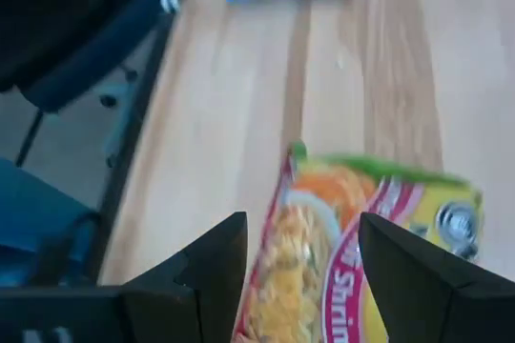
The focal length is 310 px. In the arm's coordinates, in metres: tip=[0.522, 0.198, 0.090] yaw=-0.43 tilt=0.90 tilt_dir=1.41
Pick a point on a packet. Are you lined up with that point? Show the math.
Packet: pixel (308, 303)
Where the gripper would land if it went straight down: (329, 256)
Gap right in the image ~ -0.011 m
Gap up in the image ~ -0.021 m
Image right, in the arm's axes = (cos(yaw), sin(yaw)) = (cos(-0.43), sin(-0.43)) = (0.909, -0.417)
Image up, in the arm's axes = (-sin(yaw), cos(yaw)) = (0.417, 0.909)
Move = gap right * image right + gap up * image up = -0.011 * (0.909, -0.417) + (-0.021) * (0.417, 0.909) = (-0.019, -0.015) m
Target = tip + move = (0.522, 0.198) + (-0.019, -0.015) = (0.503, 0.183) m
Distance to move = sqrt((-0.019)**2 + (-0.015)**2) = 0.024 m
Lined up (within 0.02 m)? 0.024 >= 0.02, so no
